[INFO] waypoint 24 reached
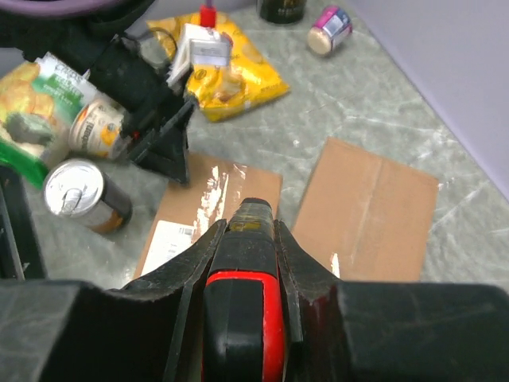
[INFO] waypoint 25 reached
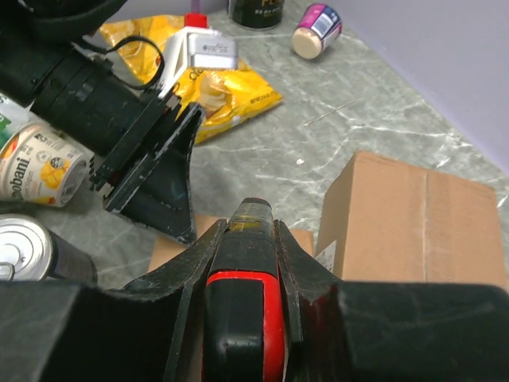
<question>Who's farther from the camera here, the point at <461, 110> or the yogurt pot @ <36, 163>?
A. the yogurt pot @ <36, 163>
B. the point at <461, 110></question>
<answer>B</answer>
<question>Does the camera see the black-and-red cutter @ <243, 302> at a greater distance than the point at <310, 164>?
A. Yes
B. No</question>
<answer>B</answer>
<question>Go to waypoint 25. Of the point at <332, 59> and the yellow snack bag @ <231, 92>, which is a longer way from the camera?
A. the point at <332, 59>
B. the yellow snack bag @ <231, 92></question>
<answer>A</answer>
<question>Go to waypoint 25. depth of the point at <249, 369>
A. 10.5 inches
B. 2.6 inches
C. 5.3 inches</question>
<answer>B</answer>
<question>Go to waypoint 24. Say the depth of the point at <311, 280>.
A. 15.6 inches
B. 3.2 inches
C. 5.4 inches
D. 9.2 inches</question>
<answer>B</answer>
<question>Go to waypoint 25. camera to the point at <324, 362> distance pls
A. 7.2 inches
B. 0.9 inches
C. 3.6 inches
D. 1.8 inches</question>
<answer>D</answer>
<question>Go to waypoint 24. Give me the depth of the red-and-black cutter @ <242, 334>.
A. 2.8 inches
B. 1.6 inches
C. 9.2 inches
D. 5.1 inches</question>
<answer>A</answer>
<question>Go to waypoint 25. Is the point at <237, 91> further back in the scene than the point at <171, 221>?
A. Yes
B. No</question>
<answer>A</answer>
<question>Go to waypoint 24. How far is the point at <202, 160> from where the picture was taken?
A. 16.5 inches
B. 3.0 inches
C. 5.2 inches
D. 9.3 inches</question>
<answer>A</answer>
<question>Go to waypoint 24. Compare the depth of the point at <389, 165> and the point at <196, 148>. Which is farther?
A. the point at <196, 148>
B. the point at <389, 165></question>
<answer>A</answer>
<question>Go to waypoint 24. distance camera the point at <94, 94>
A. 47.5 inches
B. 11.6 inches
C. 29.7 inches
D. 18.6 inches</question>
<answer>D</answer>
